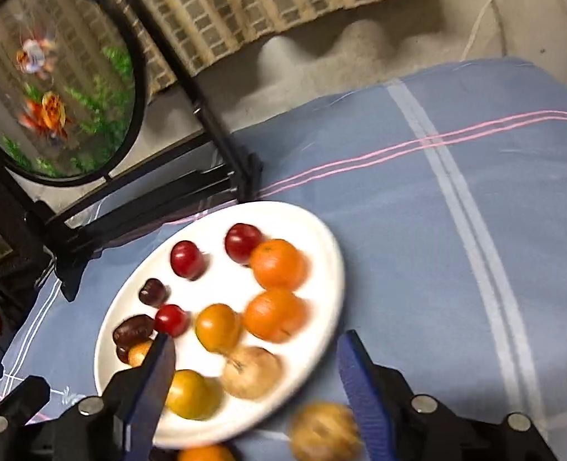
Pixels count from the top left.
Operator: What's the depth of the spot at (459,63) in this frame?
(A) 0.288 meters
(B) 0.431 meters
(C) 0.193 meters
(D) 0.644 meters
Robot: (B)
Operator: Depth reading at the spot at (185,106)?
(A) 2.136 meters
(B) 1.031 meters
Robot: (B)
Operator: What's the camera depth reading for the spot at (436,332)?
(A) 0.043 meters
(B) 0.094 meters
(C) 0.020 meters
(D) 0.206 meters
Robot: (D)
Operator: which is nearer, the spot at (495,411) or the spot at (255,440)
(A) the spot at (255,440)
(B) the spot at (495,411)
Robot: (B)
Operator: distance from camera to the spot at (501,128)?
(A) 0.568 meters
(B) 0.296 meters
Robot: (B)
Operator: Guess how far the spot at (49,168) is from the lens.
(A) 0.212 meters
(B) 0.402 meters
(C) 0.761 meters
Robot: (B)
